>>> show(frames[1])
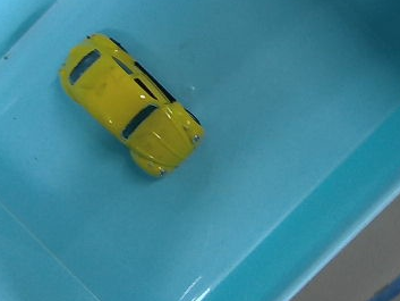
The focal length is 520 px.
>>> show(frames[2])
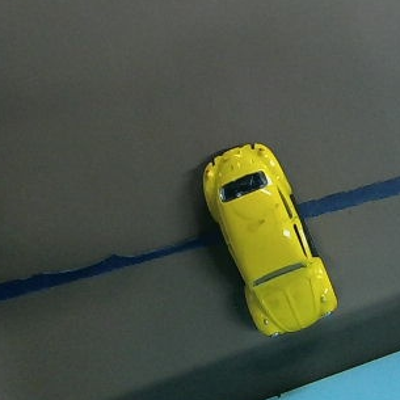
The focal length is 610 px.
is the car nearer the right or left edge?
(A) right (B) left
A
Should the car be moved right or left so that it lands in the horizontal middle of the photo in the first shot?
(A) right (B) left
A
